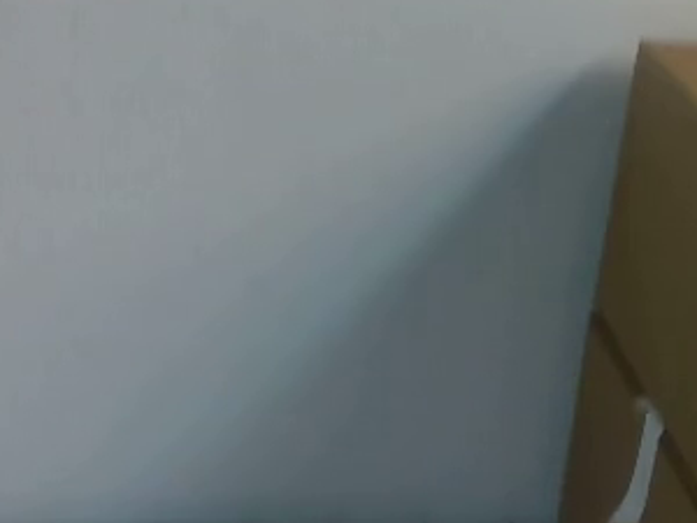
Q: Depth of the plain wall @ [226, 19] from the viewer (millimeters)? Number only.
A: 646
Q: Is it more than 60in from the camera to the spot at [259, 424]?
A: No
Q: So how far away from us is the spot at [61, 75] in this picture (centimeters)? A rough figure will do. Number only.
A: 66
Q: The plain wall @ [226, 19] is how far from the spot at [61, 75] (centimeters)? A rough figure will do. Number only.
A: 8
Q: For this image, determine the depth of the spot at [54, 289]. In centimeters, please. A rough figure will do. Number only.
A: 70
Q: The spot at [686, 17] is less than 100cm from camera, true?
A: Yes
